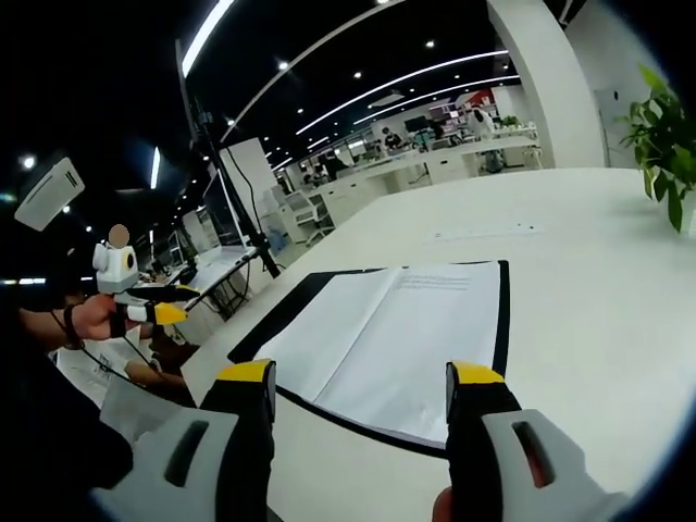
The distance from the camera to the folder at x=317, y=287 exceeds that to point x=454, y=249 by nine centimetres.
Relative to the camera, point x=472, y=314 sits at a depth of twenty-seven centimetres.
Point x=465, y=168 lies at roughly one hundred ninety-nine centimetres from the camera.
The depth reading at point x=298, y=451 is nineteen centimetres.
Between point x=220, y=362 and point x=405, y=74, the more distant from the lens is point x=405, y=74.
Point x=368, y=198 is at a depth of two hundred seventy-one centimetres.
